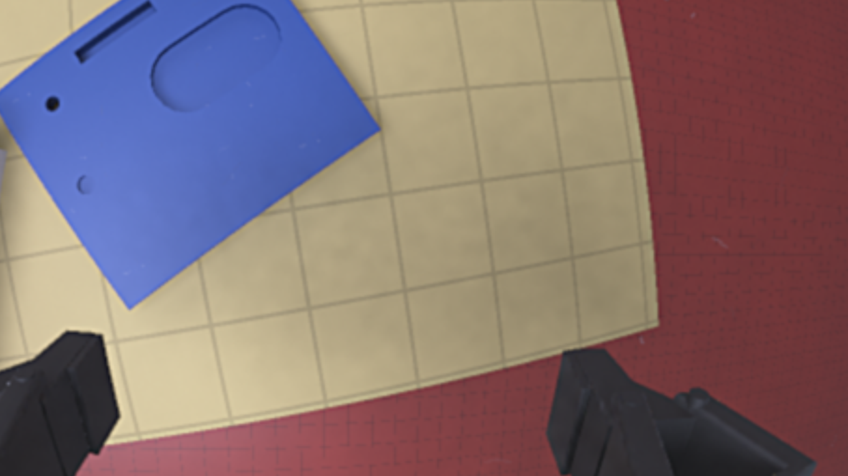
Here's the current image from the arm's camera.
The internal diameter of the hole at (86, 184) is 0.9 centimeters.
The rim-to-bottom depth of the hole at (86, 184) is 0.3 centimeters.
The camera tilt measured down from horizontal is 73 degrees.
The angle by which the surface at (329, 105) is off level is 0 degrees.
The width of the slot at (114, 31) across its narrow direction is 0.8 centimeters.
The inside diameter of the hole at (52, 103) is 0.8 centimeters.
